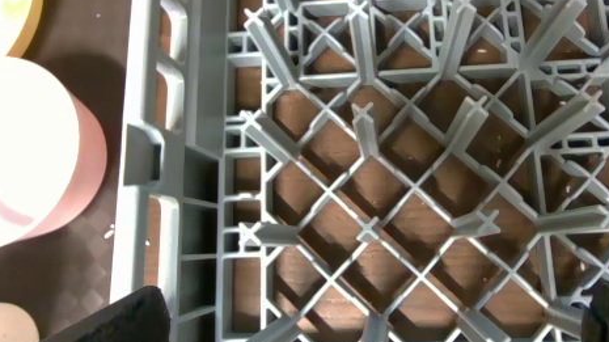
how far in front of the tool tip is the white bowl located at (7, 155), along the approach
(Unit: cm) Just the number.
19.7
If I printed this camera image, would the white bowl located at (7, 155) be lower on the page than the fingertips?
no
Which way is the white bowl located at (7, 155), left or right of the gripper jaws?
left
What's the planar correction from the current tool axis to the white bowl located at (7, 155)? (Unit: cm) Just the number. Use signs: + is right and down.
[-25.4, 4.4]
